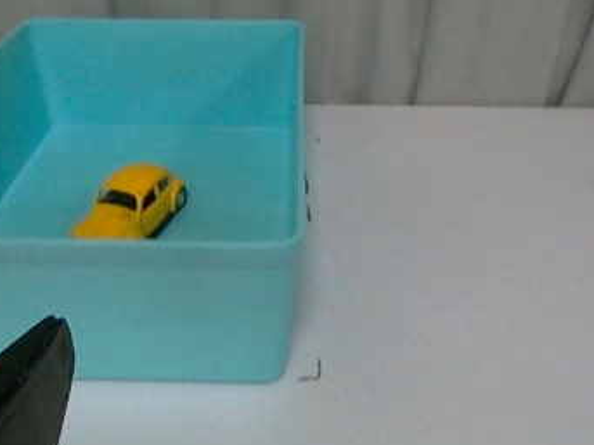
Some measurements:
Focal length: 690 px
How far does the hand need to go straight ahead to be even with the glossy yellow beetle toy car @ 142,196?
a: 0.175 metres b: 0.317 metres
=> b
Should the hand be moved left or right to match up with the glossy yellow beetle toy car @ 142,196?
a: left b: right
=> a
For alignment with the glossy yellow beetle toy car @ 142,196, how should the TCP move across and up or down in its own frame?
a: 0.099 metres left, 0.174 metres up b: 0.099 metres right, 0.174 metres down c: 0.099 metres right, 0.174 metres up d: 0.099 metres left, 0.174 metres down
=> d
